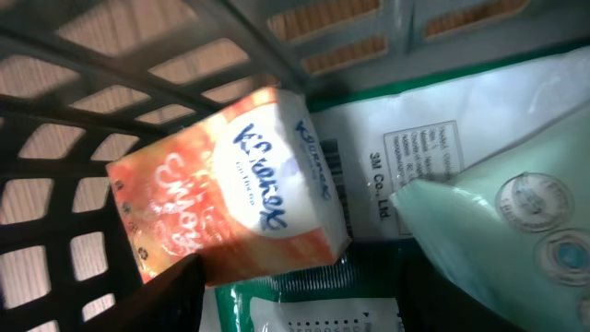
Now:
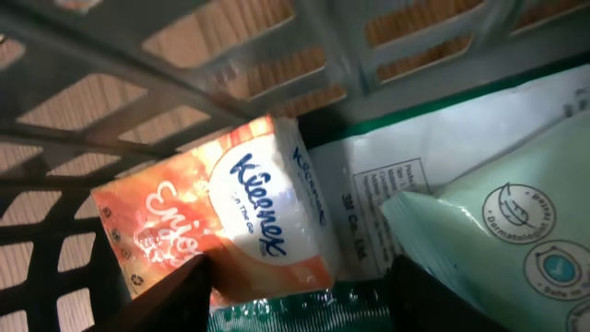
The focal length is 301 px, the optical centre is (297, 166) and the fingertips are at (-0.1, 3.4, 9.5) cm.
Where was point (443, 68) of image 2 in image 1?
[492, 28]
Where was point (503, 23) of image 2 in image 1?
out of view
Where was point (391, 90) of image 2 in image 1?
[433, 50]
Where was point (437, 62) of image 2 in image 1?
[487, 20]
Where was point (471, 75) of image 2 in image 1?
[516, 39]
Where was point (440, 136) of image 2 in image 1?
[479, 100]
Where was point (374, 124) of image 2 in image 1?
[410, 84]
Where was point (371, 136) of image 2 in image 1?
[405, 96]
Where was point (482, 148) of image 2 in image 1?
[521, 118]
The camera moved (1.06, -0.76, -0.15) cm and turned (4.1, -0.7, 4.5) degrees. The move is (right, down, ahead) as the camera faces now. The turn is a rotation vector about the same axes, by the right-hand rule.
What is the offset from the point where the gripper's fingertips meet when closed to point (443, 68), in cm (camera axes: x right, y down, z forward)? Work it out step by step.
Same point in image 1: (492, 28)
Lens distortion: small
Corrected for the turn = (492, 28) rotated by (-4.1, 0.7, -4.5) degrees = (481, 38)
Shift in x = 481 - 443 = 38 px
Pixels from centre = 481 - 297 = 184 px
Depth = (focal length * move right - pixels from centre * move ahead) / shift = (301 * 1.06 - 184 * (-0.15)) / 38 = (319.06 - (-27.6)) / 38 = 346.66 / 38 = 9.1 cm
Right of the camera = (x - centre x) * depth / focal length = (443 - 297) * 9.1 / 301 = 4.4 cm
Down from the camera = (y - centre y) * depth / focal length = (68 - 166) * 9.1 / 301 = -3.0 cm
From the fingertips = (right, down, depth) - fingertips = (4.4, -3.0, 9.1) - (-0.1, 3.4, 9.5) = (4.5, -6.4, -0.4) cm
Between the fingers? no
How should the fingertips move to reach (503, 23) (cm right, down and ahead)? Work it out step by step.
Same point in image 1: out of view, so can't triangulate
Estimated depth ≈ 8.0 cm
Right of the camera ≈ 5.6 cm
Down from the camera ≈ -3.9 cm
From the fingertips = (right, down, depth) - fingertips = (5.6, -3.9, 8.0) - (-0.1, 3.4, 9.5) = (5.7, -7.3, -1.5) cm
Between the fingers? no
